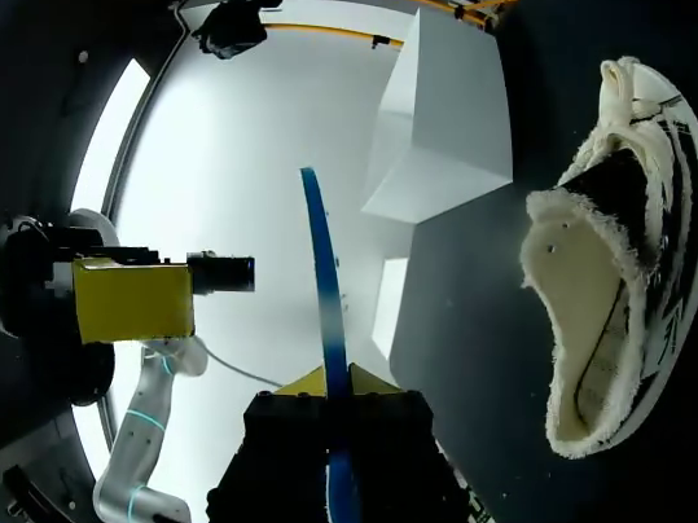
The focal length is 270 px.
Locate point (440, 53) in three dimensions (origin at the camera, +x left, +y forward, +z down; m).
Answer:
(-0.128, 0.282, -0.287)

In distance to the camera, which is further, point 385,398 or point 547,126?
point 547,126

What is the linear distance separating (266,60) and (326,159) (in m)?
0.91

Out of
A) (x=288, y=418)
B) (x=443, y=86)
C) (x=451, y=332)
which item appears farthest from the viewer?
(x=451, y=332)

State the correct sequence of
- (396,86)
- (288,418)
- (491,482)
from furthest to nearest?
(396,86)
(491,482)
(288,418)

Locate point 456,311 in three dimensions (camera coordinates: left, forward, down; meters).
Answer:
(-0.164, 0.390, 0.075)

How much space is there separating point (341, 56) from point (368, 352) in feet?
6.30

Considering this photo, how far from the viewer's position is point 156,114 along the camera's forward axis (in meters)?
1.40

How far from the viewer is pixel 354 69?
146.2cm

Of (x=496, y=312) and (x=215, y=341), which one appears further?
(x=215, y=341)

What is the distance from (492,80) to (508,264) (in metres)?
0.27

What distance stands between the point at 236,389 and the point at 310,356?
1.645 ft

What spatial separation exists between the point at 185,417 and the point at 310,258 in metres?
1.35

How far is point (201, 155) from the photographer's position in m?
1.42

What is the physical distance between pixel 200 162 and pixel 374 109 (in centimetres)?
111.5

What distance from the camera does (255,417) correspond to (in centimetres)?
6.4

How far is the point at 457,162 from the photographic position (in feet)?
0.94

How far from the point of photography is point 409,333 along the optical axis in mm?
574

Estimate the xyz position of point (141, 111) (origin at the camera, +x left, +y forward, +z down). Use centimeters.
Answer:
(148.7, 133.4, -110.8)

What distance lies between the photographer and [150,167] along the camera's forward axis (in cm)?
138.4

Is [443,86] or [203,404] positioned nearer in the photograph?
[443,86]

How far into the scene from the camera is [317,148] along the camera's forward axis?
149.2cm

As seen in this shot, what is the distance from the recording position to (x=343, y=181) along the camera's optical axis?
1515 mm
